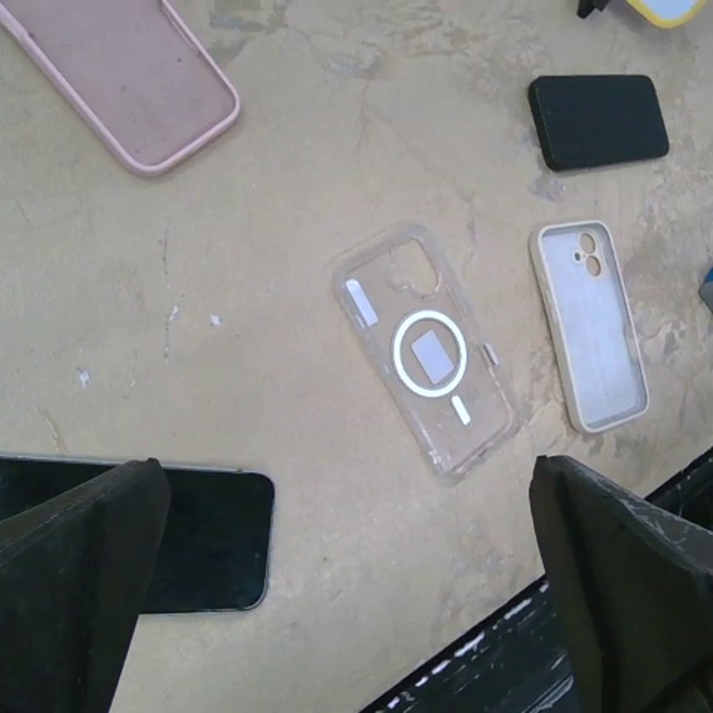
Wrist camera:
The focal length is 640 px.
Is the phone at (210, 575) leftward or rightward of the gripper? left
What's the forward offset of the phone at (210, 575) from the fingertips along the tool axis? 0.052 m
Should the hand be moved left or right to match up with the white case at (572, 251)? right
Distance the end effector must still advance to come level with the white case at (572, 251)? 0.298 m
Is the pink case at (118, 52) rightward of where the gripper currently is? True or false? false
From the tips of the fingers, how far forward along the approach axis is the pink case at (118, 52)? 0.257 m
